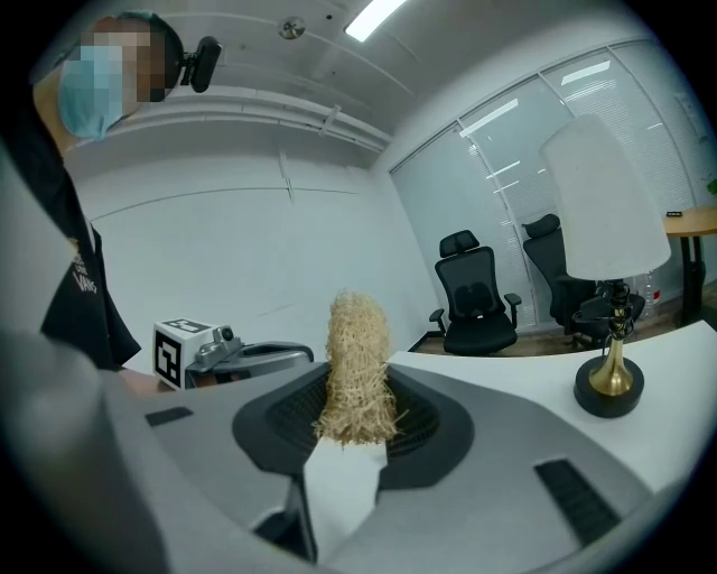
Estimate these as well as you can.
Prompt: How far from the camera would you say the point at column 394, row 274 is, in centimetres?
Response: 205.1

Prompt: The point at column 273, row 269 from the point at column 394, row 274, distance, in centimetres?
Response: 136.9

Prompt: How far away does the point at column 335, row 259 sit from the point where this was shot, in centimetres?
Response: 162.4

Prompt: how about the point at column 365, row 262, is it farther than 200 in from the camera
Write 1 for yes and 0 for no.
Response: 0

